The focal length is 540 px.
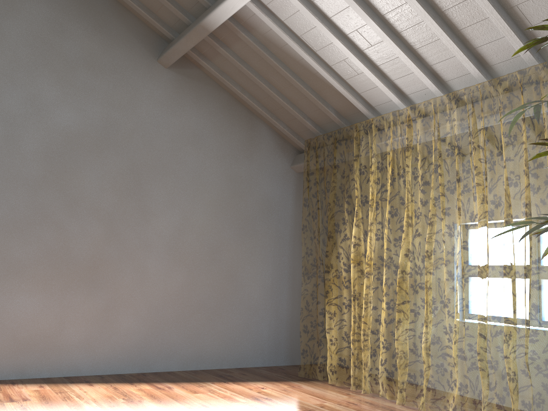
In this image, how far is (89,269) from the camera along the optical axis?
205 inches

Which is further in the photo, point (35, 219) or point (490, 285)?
point (490, 285)

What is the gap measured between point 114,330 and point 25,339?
793 millimetres

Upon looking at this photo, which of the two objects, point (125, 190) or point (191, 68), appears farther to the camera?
point (191, 68)

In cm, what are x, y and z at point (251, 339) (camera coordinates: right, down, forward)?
(-25, 151, 609)

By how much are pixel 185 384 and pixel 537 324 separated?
8.70 meters

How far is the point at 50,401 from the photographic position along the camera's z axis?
13.2ft

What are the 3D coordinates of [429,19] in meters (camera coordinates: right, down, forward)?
(1.15, -1.37, 3.95)

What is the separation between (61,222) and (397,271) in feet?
35.0

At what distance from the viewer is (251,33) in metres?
5.09

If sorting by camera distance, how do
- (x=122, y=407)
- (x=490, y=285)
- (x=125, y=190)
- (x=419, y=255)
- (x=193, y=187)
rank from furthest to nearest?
1. (x=419, y=255)
2. (x=490, y=285)
3. (x=193, y=187)
4. (x=125, y=190)
5. (x=122, y=407)

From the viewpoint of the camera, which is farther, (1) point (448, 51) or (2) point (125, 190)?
(2) point (125, 190)

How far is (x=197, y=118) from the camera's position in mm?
5971

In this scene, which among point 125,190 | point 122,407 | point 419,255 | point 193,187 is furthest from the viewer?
point 419,255

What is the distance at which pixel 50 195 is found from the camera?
507 cm

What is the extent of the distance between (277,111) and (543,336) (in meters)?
7.99

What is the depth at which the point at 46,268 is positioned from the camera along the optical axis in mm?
4992

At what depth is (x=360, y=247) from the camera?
23.5m

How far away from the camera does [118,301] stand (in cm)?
532

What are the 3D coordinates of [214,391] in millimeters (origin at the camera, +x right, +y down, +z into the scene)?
(-517, 1610, 4672)

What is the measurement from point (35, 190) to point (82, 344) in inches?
59.4

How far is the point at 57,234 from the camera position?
507 cm

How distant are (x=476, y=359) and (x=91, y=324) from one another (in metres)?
9.44
